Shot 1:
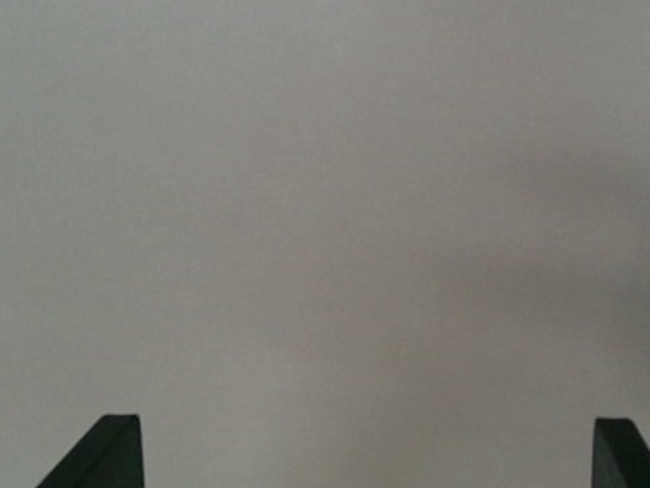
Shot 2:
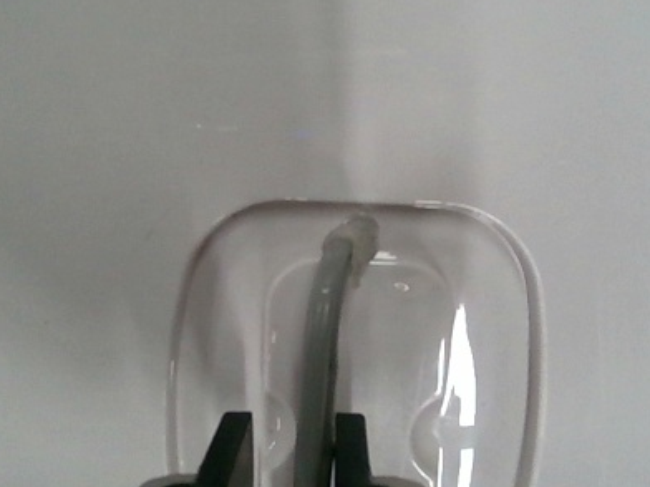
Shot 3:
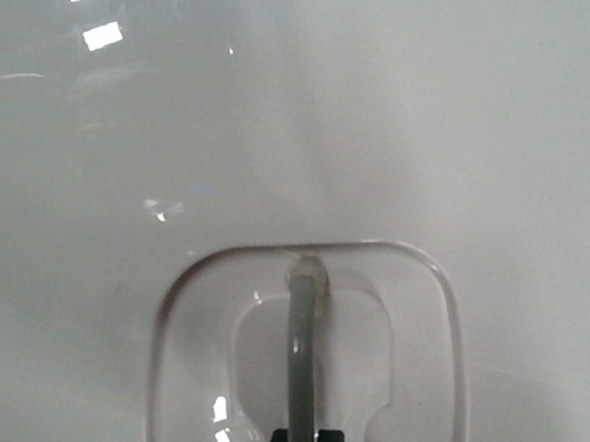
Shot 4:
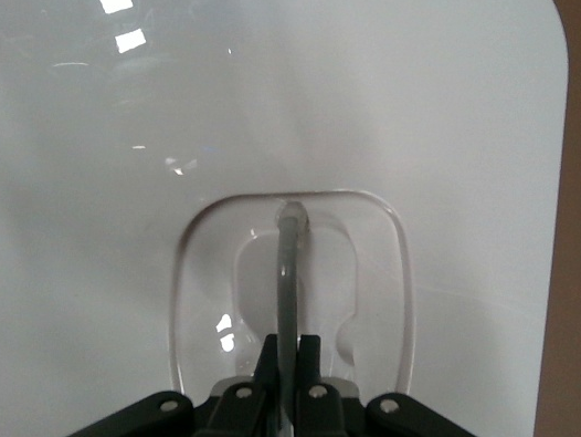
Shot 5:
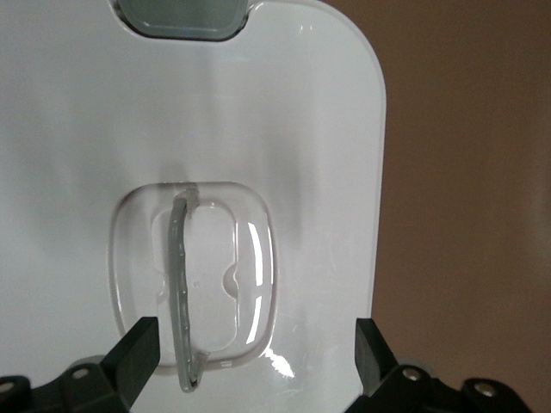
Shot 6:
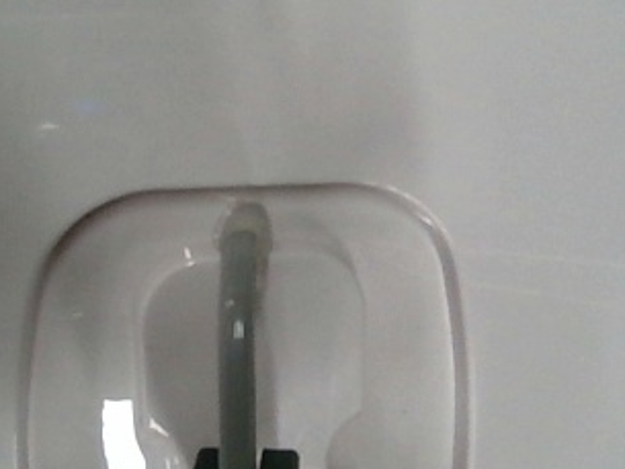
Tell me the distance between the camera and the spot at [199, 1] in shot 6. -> 14.8 cm.
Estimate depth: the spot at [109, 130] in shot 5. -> 17.4 cm.
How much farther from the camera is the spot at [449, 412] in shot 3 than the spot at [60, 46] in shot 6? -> 2.3 cm.
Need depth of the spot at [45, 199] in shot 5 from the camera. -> 17.7 cm.
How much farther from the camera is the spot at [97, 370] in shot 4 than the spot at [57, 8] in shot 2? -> 2.3 cm.
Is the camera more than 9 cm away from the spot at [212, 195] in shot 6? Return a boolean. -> True
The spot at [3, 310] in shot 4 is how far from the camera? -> 16.0 cm.
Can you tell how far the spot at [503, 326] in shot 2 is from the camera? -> 16.4 cm.
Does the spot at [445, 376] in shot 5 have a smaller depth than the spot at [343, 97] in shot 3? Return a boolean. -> False
